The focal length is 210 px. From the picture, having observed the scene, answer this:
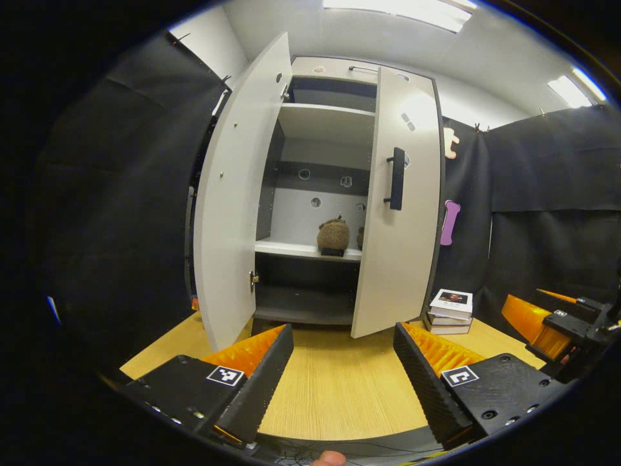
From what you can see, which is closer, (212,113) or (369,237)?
(369,237)

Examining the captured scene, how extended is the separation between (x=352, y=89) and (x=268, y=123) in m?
0.350

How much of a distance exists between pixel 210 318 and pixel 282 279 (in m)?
0.509

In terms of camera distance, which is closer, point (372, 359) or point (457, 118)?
point (372, 359)

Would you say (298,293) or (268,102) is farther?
(298,293)

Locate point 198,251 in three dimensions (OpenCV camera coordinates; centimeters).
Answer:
(-15.5, 2.7, 25.3)

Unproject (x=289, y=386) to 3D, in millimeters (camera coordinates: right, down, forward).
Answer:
(-68, 390, 344)

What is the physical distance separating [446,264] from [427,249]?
0.695m

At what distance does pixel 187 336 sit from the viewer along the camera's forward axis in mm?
465

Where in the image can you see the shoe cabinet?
(347, 68)

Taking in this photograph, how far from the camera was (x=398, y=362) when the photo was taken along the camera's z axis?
421mm

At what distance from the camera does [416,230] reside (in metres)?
0.452

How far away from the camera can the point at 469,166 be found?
90.2 cm

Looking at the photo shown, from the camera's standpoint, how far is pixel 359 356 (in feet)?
1.540

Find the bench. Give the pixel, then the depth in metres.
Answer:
(333,389), 0.338 metres

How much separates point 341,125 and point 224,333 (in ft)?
2.313

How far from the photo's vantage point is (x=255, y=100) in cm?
31.6

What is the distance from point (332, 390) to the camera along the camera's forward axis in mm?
334

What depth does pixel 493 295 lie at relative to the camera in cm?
81.0
